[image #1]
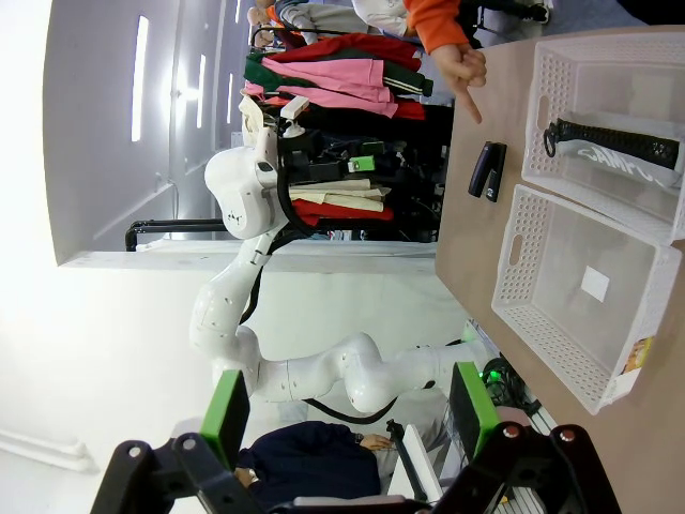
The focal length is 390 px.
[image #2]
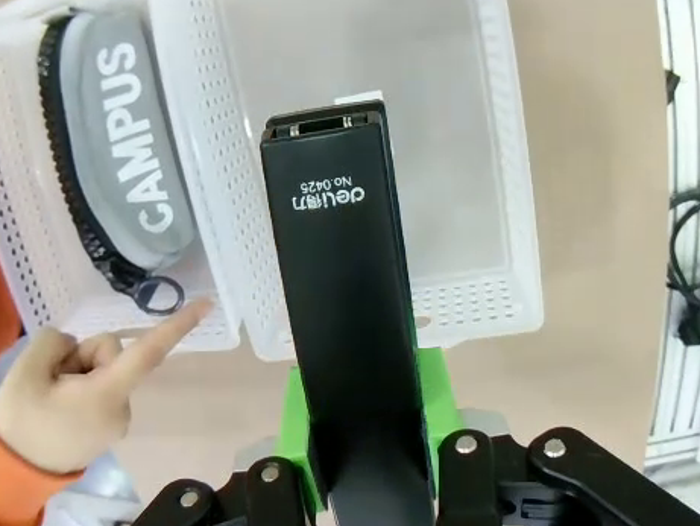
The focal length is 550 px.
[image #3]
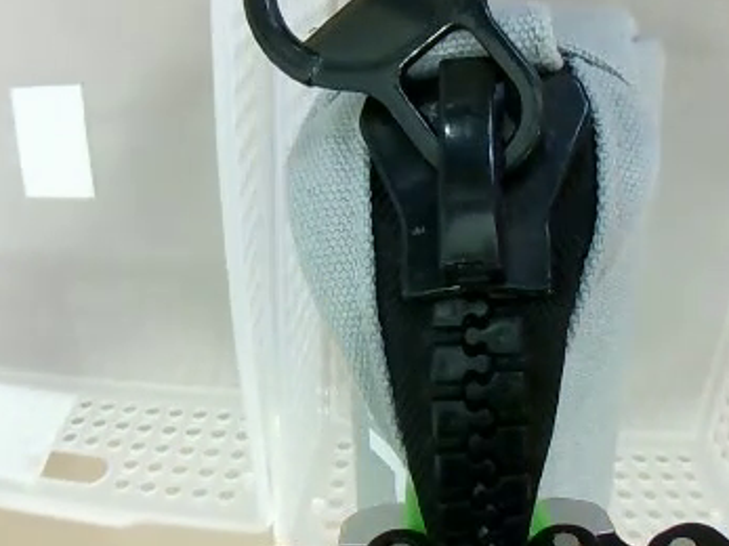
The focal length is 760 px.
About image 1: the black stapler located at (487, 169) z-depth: 0.710m
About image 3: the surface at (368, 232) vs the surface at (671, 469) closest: the surface at (368, 232)
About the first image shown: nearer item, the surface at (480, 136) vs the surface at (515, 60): the surface at (515, 60)
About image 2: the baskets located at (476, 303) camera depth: 0.410m
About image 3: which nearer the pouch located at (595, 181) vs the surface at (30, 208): the pouch located at (595, 181)
